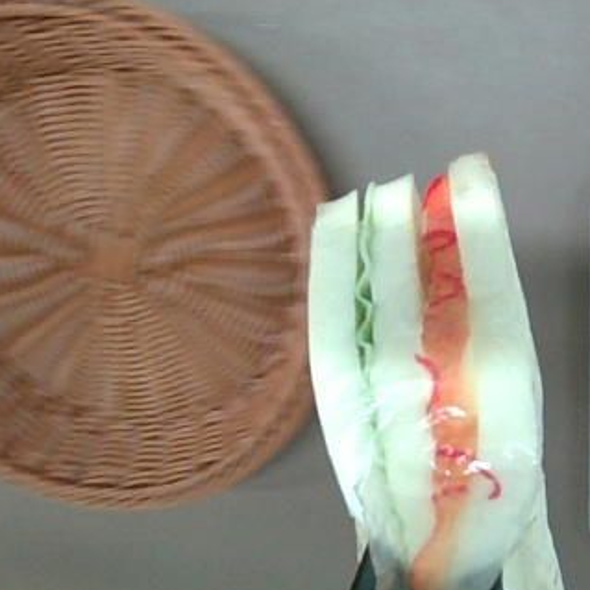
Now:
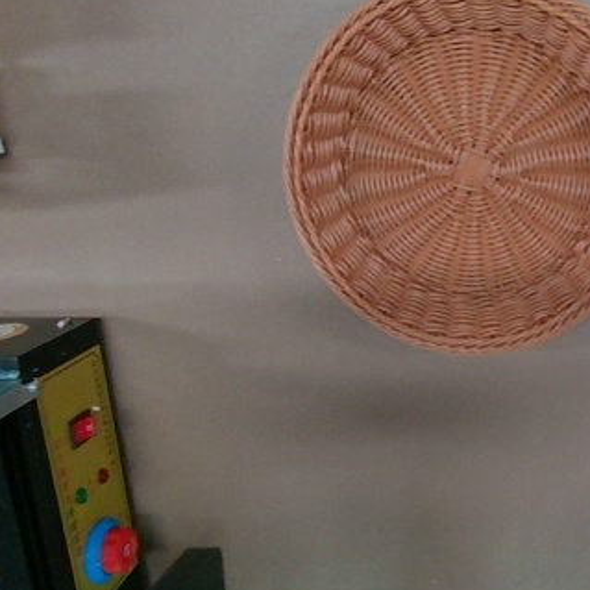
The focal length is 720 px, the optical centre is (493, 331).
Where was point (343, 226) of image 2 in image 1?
out of view
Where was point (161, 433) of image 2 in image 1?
out of view
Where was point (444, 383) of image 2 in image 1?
[121, 528]
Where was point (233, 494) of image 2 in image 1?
out of view
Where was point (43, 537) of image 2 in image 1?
out of view
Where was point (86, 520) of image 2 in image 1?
out of view
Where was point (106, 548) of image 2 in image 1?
out of view
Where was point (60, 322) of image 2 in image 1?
out of view
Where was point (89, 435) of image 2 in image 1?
out of view
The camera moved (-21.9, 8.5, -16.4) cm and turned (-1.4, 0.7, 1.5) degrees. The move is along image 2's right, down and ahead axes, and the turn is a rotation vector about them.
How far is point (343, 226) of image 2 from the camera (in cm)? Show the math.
Match in image 1: out of view, so can't triangulate
Depth ≈ 60.0 cm
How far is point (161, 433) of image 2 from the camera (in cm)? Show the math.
Match in image 1: out of view, so can't triangulate
Depth ≈ 68.7 cm
